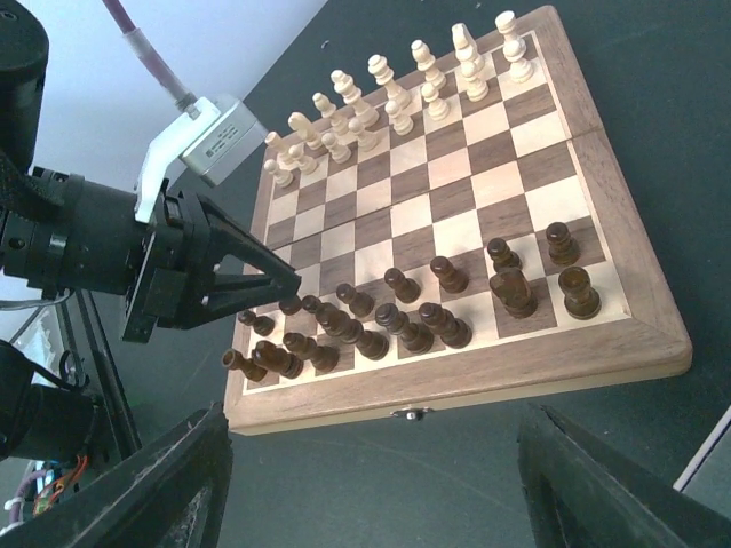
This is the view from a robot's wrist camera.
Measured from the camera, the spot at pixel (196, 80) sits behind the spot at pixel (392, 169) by 0.296 m.
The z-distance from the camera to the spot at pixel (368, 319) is 0.285 m.
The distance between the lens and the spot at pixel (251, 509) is 0.299 m.
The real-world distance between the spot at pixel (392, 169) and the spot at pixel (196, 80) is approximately 0.444 m.
